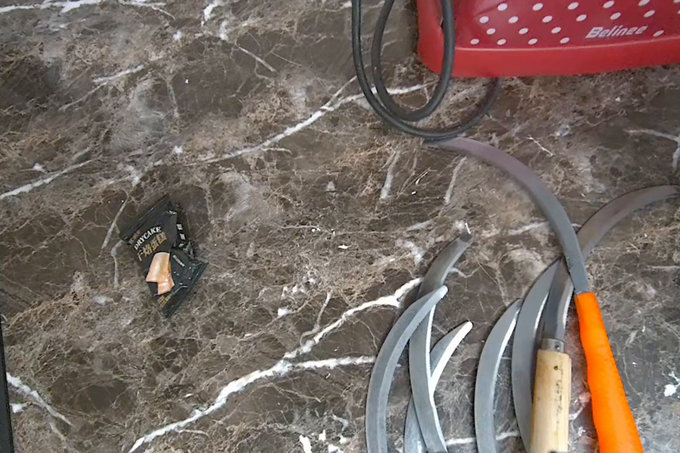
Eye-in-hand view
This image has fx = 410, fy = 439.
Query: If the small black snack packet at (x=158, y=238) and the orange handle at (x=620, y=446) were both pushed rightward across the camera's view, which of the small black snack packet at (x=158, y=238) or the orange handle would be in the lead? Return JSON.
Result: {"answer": "the orange handle"}
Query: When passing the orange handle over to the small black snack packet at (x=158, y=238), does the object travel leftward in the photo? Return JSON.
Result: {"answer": "yes"}
